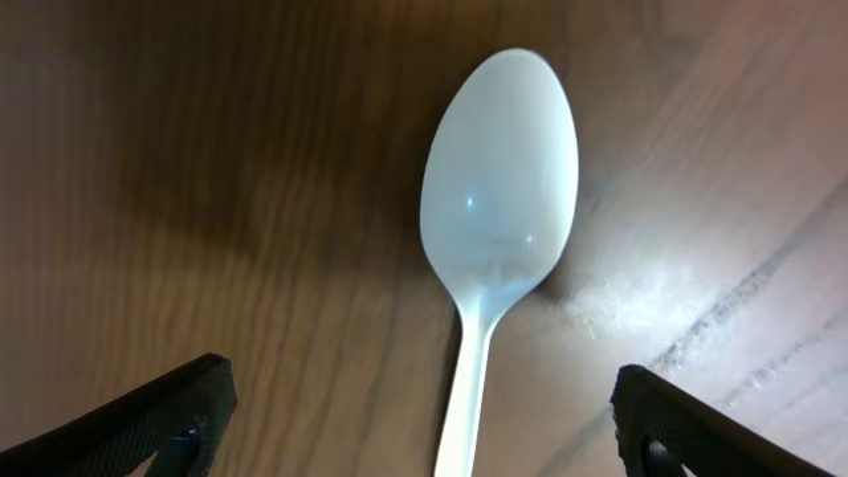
Under 6.2 centimetres from my fingertips to the white spoon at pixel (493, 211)?
Yep

